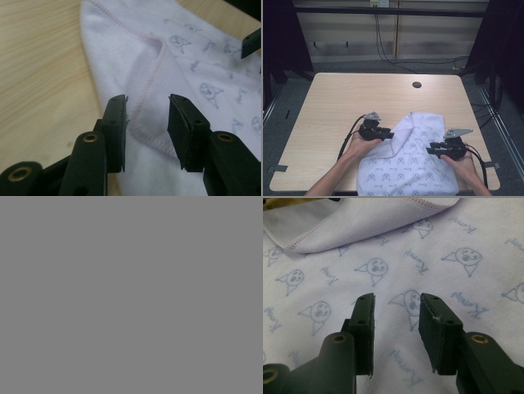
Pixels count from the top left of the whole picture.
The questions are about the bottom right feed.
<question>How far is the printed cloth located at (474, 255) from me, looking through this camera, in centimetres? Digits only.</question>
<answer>15.5</answer>
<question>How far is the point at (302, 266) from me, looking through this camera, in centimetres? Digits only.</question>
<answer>17.9</answer>
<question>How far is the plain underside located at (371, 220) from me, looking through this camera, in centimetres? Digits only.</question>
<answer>17.3</answer>
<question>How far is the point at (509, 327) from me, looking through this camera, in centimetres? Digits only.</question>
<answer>12.4</answer>
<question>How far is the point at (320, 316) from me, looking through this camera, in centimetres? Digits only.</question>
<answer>14.5</answer>
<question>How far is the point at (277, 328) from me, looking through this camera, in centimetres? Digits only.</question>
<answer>14.6</answer>
